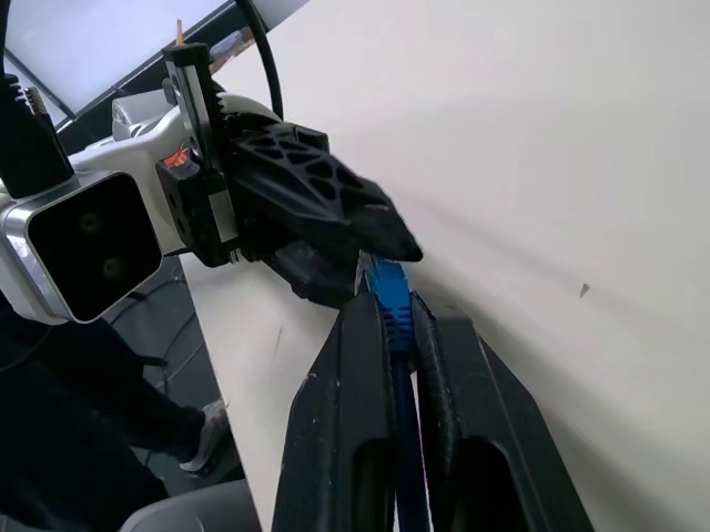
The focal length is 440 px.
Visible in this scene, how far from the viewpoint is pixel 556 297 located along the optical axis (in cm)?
18.7

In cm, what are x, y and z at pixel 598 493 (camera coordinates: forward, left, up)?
(13.9, -8.0, -7.3)

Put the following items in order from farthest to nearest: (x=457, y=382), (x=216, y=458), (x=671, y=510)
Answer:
1. (x=216, y=458)
2. (x=671, y=510)
3. (x=457, y=382)

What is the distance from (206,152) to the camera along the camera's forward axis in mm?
148

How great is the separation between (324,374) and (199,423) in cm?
106.3

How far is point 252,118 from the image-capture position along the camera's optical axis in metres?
0.168

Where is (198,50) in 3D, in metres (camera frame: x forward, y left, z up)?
(0.136, 0.048, 0.068)

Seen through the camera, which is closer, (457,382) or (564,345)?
(457,382)

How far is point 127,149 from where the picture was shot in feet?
0.537

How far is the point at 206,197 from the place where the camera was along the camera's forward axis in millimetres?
151

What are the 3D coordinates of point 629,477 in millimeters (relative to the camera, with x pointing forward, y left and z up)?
(137, -89, -67)

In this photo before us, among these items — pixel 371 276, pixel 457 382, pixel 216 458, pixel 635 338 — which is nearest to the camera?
pixel 457 382

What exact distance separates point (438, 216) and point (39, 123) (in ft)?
0.615

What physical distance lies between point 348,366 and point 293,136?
0.352ft

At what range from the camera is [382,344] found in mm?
73

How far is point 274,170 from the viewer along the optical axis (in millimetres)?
138

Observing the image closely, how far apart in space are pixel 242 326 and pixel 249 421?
0.065 metres

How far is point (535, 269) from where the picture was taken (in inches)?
7.88

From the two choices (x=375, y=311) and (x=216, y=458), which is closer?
(x=375, y=311)

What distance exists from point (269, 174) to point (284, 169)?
1.0cm

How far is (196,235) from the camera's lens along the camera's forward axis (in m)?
0.156

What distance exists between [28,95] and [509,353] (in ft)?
0.647

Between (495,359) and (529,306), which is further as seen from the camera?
(529,306)
